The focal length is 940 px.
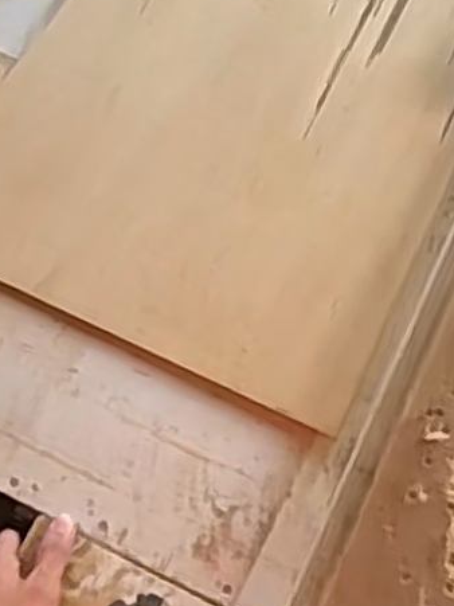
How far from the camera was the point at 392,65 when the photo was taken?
0.776 m

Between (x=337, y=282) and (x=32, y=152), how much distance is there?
0.875ft

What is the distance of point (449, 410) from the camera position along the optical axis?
67.7 centimetres

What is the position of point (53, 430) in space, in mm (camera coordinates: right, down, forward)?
(-128, 93, 710)

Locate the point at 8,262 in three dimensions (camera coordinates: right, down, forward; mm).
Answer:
(-169, -32, 740)

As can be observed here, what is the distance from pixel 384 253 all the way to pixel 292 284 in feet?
0.253

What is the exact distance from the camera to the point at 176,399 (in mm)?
712

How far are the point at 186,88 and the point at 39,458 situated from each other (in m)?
0.321

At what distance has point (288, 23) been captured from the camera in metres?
0.795

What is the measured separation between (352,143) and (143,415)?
0.904 ft

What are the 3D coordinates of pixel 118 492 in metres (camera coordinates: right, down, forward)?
(-0.077, 0.136, 0.692)

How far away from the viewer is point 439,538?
65.0 cm

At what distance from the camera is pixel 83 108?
2.532 feet

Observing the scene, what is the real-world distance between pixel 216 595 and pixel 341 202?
0.310 meters

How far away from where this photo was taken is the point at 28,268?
2.430 feet

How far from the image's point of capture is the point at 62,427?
0.710 m

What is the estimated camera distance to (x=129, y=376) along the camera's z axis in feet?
2.363

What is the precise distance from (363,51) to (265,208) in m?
0.168
